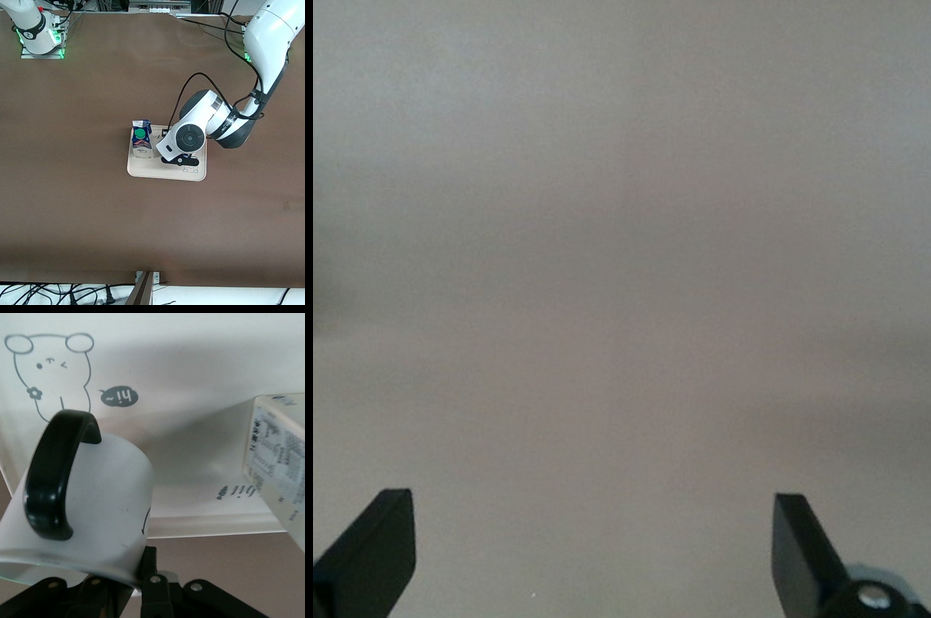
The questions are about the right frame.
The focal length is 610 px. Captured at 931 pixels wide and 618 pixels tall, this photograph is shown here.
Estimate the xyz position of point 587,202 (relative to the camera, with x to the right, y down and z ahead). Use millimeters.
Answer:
(-31, -99, 562)

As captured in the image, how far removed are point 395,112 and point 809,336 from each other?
0.437 meters

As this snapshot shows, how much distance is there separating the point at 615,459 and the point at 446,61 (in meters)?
0.410

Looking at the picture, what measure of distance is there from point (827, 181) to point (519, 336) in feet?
1.055

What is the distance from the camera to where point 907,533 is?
1.984 feet

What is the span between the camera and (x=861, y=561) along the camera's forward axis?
616 millimetres

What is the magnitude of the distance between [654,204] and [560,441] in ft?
0.835

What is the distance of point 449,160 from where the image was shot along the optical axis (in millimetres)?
566

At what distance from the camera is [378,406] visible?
24.79 inches

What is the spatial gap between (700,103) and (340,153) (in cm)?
33.9

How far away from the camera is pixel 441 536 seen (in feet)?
2.155

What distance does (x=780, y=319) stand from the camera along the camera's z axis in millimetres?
569

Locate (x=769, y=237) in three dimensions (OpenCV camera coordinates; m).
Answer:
(0.135, -0.066, 0.553)

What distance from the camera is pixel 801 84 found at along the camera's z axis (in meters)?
0.521

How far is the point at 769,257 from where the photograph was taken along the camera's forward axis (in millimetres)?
557

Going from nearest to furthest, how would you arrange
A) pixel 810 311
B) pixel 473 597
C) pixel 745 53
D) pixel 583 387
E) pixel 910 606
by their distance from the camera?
1. pixel 910 606
2. pixel 745 53
3. pixel 810 311
4. pixel 583 387
5. pixel 473 597

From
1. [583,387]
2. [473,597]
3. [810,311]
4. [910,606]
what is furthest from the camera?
[473,597]

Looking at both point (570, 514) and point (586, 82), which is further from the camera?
point (570, 514)

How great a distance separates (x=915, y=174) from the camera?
0.528m

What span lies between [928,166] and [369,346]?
1.824 feet

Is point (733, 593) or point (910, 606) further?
point (733, 593)

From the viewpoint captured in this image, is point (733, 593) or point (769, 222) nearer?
point (769, 222)

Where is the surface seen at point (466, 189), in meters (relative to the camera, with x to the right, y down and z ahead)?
(-0.145, -0.112, 0.571)
